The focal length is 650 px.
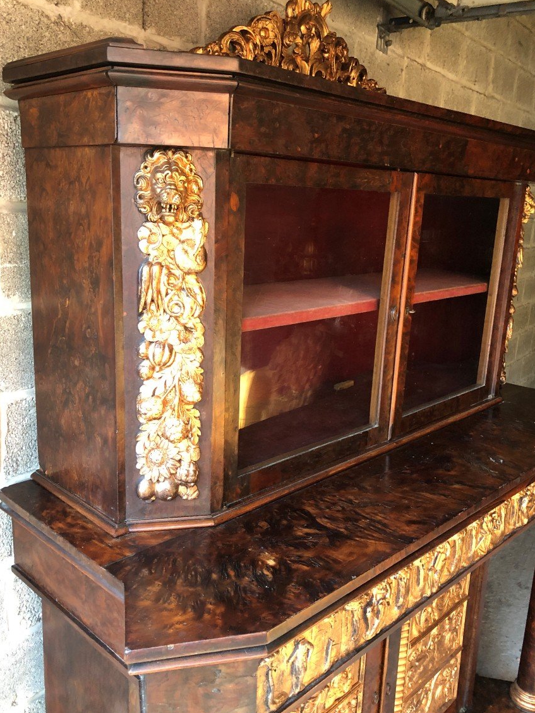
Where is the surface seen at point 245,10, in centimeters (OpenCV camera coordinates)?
(-5, -75, 140)

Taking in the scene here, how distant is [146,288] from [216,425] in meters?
0.24

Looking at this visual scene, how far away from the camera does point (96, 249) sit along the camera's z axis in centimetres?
91

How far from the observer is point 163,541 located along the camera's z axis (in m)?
0.96

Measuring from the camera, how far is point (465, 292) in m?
1.53

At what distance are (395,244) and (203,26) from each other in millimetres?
597

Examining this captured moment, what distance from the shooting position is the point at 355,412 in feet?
4.20

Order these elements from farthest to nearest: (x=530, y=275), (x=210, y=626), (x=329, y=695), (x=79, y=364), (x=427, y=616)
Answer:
1. (x=530, y=275)
2. (x=427, y=616)
3. (x=329, y=695)
4. (x=79, y=364)
5. (x=210, y=626)

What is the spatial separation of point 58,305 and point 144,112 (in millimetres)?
348

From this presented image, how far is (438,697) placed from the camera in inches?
64.0

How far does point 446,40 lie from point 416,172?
1107mm

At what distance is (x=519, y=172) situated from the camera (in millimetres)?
1529

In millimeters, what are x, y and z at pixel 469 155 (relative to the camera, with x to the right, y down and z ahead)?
(422, -421, 1347)

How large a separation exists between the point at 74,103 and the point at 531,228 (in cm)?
242

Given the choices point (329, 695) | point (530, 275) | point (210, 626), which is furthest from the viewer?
point (530, 275)

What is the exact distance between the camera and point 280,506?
1.10 metres

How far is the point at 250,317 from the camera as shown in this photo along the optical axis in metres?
1.01

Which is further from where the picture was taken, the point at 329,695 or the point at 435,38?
the point at 435,38

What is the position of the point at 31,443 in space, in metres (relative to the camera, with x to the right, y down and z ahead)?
(-0.43, 0.16, 1.18)

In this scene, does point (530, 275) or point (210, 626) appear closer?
point (210, 626)

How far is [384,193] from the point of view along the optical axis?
1193 millimetres

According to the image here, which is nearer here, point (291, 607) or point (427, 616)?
point (291, 607)

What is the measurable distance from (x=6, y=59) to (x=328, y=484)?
2.96 feet
